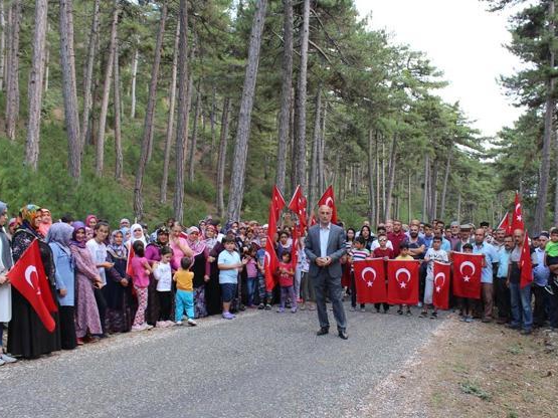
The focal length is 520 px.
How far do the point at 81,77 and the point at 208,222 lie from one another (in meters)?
31.5

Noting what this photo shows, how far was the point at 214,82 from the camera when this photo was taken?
22.8 metres

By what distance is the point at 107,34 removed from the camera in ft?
96.2

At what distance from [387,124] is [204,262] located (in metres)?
23.5

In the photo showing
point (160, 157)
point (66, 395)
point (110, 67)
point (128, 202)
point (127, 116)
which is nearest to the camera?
point (66, 395)

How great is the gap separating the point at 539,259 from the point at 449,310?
2.73 metres

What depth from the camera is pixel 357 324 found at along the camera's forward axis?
9888 mm

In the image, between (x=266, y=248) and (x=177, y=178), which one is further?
(x=177, y=178)

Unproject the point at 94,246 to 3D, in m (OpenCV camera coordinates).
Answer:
(-2.97, 0.61, 8.63)

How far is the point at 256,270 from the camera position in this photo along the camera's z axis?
11653mm

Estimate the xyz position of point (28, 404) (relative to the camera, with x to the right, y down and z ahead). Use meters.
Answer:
(-2.41, 1.89, 5.21)

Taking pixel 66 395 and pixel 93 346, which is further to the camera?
pixel 93 346

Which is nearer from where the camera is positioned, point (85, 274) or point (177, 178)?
point (85, 274)

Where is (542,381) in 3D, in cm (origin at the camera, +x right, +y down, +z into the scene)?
(382, 250, 737)

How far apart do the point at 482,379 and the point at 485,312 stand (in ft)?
15.7

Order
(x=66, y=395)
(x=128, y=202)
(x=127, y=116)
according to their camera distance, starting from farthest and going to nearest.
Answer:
(x=127, y=116), (x=128, y=202), (x=66, y=395)

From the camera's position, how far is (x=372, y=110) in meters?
21.2

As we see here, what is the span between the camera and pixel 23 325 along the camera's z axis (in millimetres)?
6983

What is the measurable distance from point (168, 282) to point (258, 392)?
4.49 m

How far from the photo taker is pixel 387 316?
11183 millimetres

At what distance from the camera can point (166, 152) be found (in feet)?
91.5

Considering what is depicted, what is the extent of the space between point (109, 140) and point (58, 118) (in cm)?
576

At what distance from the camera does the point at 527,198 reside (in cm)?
5336
